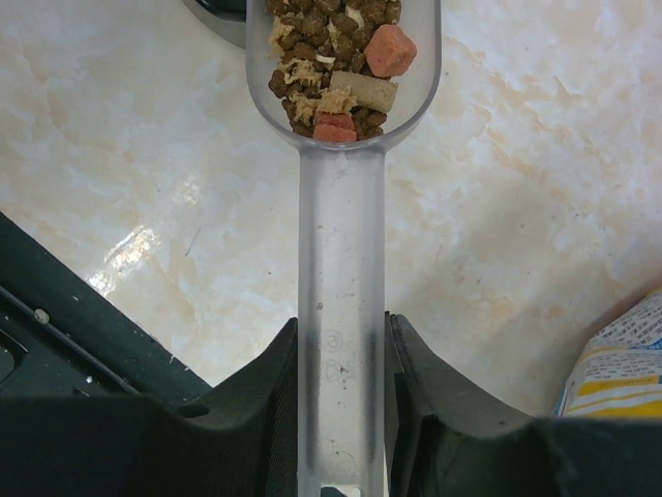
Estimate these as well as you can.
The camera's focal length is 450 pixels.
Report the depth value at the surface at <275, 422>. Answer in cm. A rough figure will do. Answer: approximately 7 centimetres
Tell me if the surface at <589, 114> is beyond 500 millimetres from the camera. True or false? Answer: false
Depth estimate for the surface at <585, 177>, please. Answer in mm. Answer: approximately 314 millimetres
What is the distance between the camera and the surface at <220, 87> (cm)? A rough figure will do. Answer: approximately 25 centimetres
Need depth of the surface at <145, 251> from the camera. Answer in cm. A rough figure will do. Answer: approximately 27 centimetres
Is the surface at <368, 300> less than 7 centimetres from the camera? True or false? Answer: false
